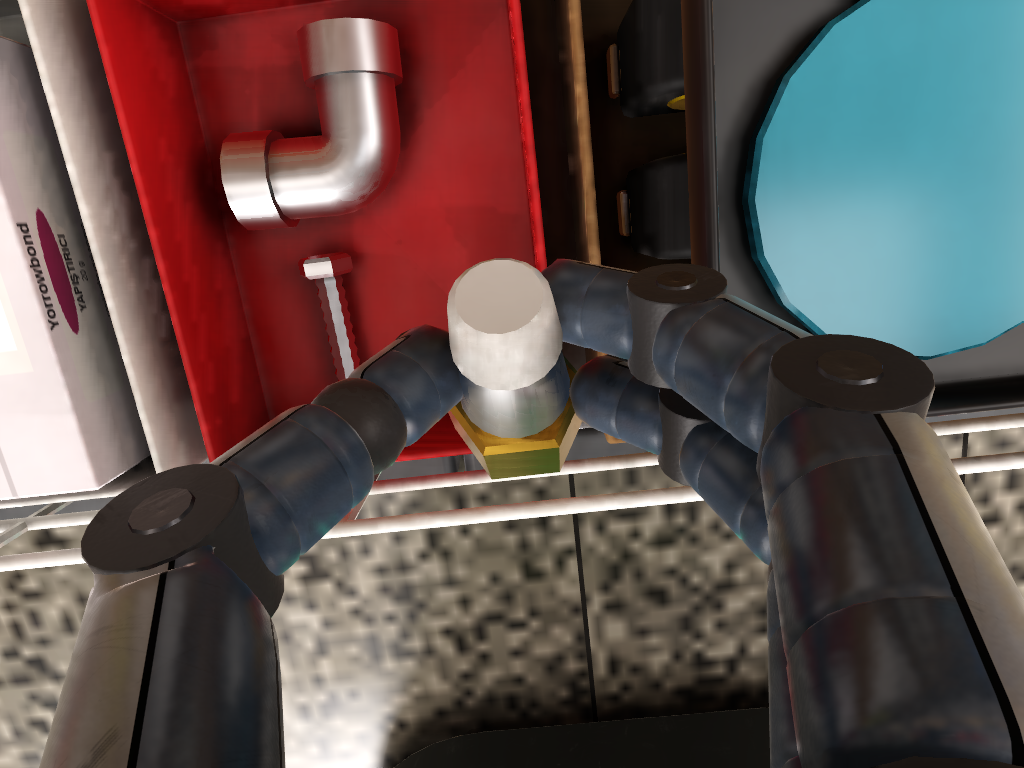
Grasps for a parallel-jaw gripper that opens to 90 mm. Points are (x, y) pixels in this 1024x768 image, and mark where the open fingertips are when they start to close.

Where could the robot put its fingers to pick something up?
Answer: [[319, 248], [354, 12]]

